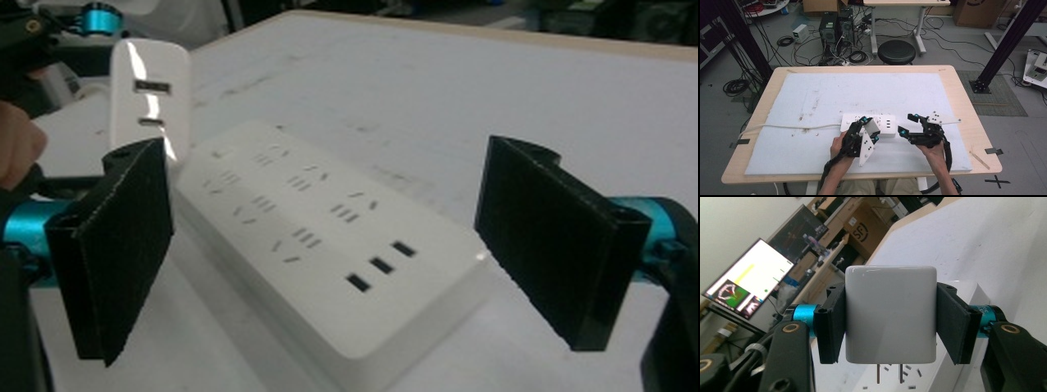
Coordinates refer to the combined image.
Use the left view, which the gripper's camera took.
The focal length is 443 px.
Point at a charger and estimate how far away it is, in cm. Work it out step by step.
Pixel: (153, 106)
Endpoints: (112, 102), (189, 102)
Apparent size = 189 − 112 = 77 px
Physical size ≈ 2.6 cm
Distance = focal length × physical size / apparent size = 443 × 2.6 / 77 = 15.0 cm
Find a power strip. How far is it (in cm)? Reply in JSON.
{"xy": [317, 240], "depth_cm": 21.9}
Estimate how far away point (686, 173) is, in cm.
24.5
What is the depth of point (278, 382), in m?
0.194
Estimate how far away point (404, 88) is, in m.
0.403
